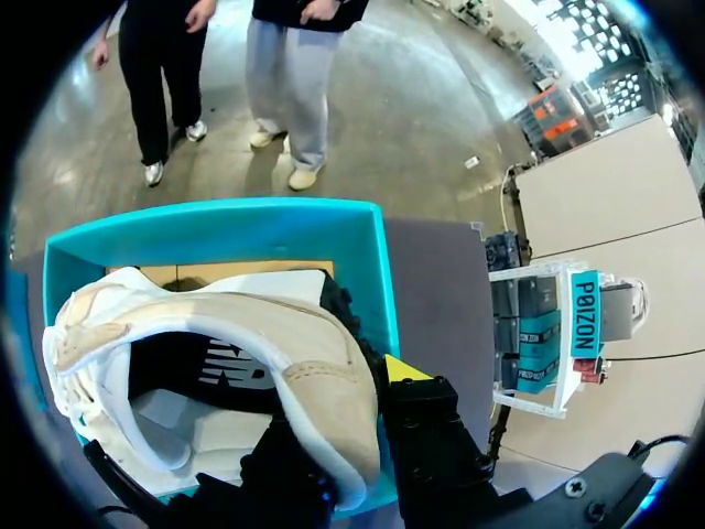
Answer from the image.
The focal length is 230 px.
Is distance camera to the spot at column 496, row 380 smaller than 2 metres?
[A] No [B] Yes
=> [B] Yes
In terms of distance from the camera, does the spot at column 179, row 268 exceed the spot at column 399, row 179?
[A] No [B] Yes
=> [A] No
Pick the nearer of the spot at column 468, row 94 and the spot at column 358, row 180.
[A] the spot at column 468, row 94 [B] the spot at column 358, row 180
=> [B] the spot at column 358, row 180
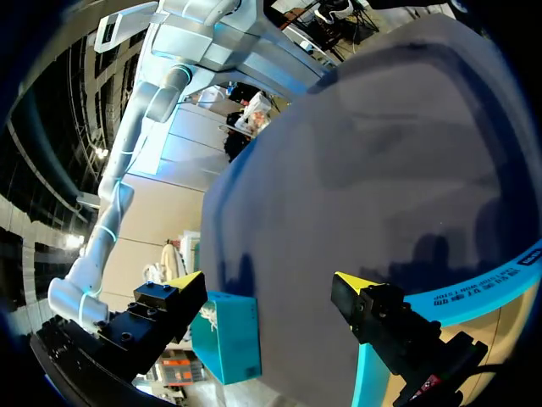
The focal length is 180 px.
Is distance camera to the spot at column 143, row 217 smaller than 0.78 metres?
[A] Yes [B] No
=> [B] No
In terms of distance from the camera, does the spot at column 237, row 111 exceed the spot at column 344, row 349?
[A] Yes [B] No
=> [A] Yes
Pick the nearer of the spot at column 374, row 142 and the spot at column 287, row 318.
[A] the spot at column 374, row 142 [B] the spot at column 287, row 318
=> [A] the spot at column 374, row 142
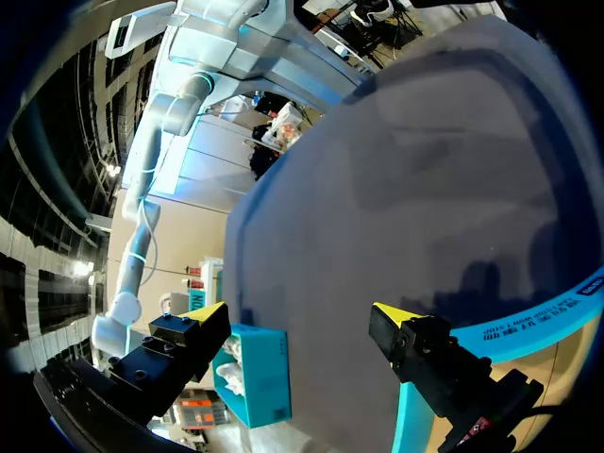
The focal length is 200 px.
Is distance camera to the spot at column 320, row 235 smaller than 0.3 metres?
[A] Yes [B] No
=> [B] No
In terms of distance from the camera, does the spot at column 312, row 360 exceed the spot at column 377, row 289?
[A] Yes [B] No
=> [A] Yes
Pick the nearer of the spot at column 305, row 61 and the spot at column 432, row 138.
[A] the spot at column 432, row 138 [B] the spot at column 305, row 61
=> [A] the spot at column 432, row 138
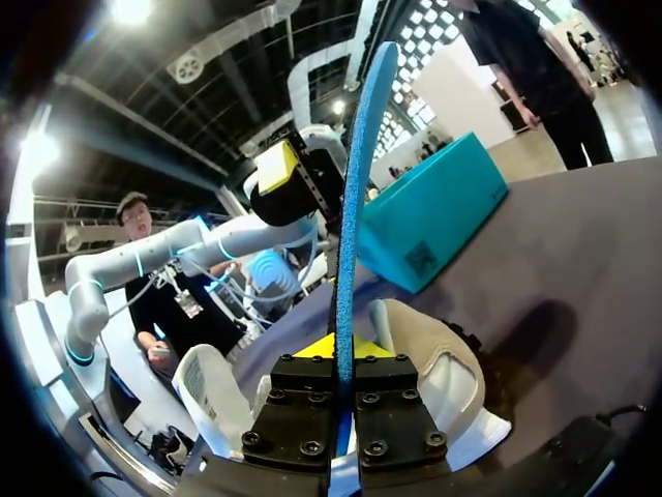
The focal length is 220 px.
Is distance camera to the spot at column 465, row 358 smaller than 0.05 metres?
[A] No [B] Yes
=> [A] No
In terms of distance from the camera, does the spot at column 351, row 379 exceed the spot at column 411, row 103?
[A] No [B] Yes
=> [A] No
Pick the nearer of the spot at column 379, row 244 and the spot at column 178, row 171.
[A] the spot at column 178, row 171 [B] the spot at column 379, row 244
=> [B] the spot at column 379, row 244
